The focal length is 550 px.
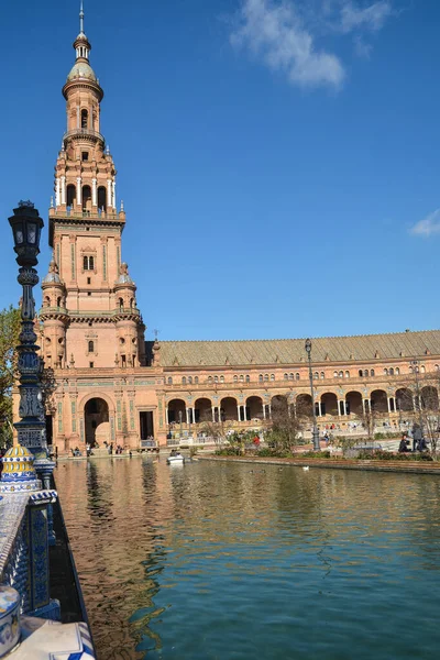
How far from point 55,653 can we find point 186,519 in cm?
1352

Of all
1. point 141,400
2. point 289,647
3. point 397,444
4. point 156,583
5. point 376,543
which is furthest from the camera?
point 141,400

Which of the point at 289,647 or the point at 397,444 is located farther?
the point at 397,444

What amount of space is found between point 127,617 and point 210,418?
6864 cm

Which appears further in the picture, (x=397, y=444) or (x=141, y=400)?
(x=141, y=400)

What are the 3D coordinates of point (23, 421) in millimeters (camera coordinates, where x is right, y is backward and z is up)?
(-4007, -11234, -1875)

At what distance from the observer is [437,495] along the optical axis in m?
16.9

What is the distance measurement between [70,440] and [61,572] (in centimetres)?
5470

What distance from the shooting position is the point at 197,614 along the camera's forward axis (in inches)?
310

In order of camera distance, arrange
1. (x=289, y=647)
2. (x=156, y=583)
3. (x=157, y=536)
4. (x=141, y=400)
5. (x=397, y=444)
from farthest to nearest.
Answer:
(x=141, y=400), (x=397, y=444), (x=157, y=536), (x=156, y=583), (x=289, y=647)

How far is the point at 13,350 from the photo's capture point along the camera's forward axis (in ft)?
105

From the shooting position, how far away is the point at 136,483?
27.3 m

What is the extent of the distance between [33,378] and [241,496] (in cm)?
1094

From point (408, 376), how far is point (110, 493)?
2497 inches

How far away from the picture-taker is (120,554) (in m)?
11.8

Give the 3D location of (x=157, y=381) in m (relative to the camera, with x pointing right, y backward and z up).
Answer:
(-7.45, -66.00, -6.13)

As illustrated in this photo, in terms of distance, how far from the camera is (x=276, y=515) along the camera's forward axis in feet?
50.3

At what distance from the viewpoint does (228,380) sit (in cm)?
7931

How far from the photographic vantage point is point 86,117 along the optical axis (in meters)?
75.3

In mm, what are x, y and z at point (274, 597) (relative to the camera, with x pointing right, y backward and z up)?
(824, -8328, -4052)

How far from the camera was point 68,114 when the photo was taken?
75.4 meters

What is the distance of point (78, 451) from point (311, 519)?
49.0 m

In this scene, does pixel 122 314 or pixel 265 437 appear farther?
pixel 122 314
